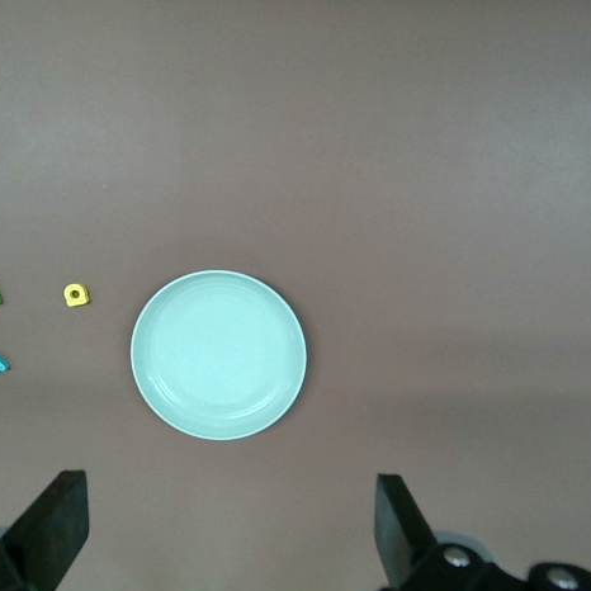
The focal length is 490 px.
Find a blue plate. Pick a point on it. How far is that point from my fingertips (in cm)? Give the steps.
Where the fingertips would meet: pixel (235, 485), depth ≈ 16.4 cm
Blue plate: pixel (218, 351), depth ≈ 57.2 cm
Ahead = object depth − fingertip depth = 57.2 − 16.4 = 40.8 cm
Right of the fingertips ≈ -4.7 cm
Down from the fingertips ≈ -0.7 cm
Distance = √(ahead² + right² + down²) = √(40.8² + (-4.7)² + (-0.7)²) = 41.1 cm
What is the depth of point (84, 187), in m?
0.550
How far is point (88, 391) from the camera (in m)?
0.593
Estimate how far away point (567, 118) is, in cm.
51.8
